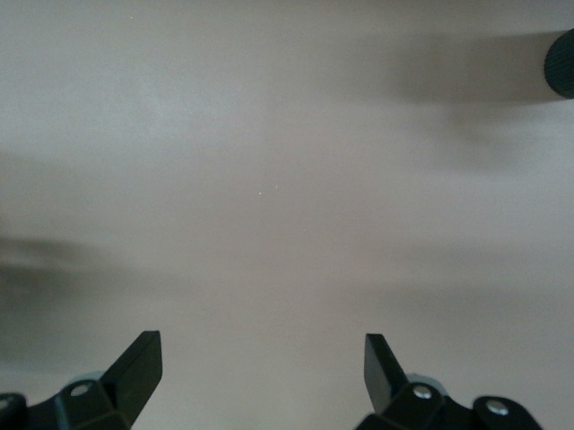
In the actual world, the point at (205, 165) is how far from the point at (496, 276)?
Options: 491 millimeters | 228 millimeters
491 millimeters
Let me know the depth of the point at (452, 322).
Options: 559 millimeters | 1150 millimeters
559 millimeters
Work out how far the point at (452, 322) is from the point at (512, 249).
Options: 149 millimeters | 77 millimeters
149 millimeters
